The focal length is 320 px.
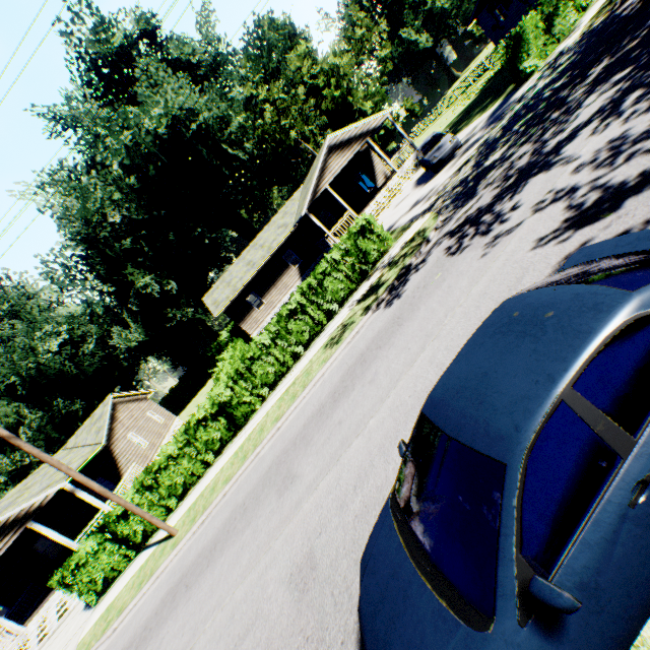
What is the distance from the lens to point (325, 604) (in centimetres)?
468

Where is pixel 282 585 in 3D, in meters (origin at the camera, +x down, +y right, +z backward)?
(4.52, -0.73, -5.64)

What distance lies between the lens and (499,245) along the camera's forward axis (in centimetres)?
773

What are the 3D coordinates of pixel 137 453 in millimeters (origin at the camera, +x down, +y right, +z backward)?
(9277, -13531, -23469)

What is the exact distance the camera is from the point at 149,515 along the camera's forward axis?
446 inches

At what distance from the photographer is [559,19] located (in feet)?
54.1

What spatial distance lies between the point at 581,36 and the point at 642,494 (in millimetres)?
20810

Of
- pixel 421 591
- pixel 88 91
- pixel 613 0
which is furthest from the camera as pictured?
pixel 88 91

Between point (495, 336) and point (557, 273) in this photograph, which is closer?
point (495, 336)

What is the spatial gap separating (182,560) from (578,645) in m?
11.2

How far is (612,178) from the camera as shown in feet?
20.0

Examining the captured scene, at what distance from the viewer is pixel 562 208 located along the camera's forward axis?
22.0 feet

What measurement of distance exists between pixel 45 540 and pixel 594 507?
3529cm

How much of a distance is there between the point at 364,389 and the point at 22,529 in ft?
68.5

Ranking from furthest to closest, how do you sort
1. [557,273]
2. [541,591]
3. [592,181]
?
[592,181], [557,273], [541,591]

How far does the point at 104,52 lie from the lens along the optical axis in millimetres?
39438

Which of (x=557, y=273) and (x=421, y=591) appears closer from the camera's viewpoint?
(x=421, y=591)

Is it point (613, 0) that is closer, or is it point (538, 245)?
point (538, 245)

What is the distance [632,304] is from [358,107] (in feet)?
182

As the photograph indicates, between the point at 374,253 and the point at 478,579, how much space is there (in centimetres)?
1394

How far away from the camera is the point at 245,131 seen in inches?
1453

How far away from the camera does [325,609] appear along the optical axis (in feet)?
15.2

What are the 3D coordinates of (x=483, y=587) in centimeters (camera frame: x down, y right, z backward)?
(175, 106, -217)
